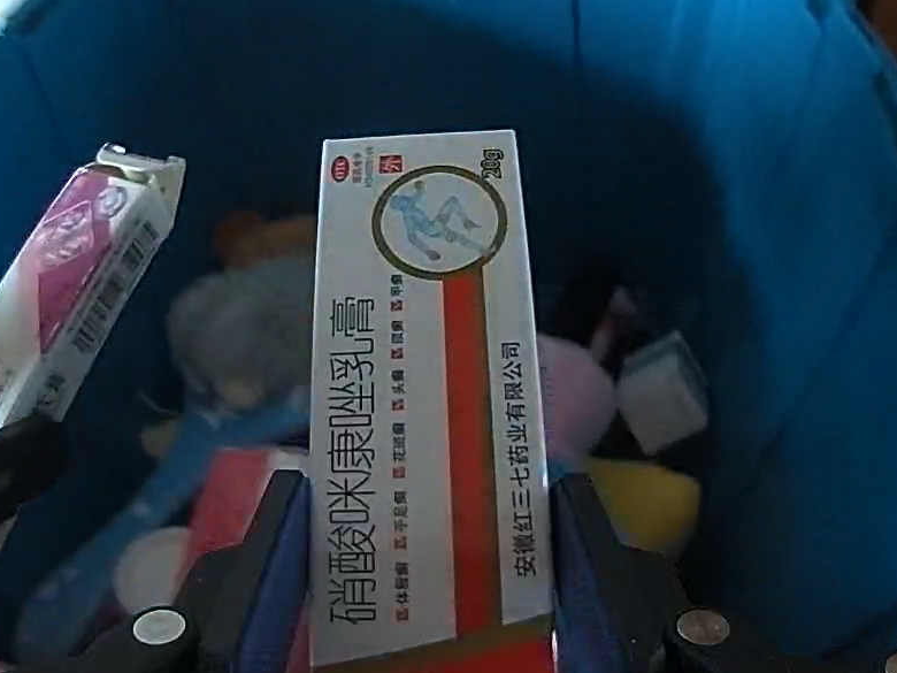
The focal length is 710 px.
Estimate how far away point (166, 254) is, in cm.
42.4
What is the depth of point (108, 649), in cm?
6.8
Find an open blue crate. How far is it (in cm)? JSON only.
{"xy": [846, 257], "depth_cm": 22.3}
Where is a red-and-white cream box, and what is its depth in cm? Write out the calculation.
Location: (432, 487)
Edge pixels: (312, 492), (548, 485)
Size in pixels = sqrt((548 - 312)^2 + (492 - 485)^2) = 236 px
Actual size ≈ 3.8 cm
Depth = focal length * actual size / size in pixels = 710 * 3.8 / 236 = 11.4 cm
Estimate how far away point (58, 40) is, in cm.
30.7
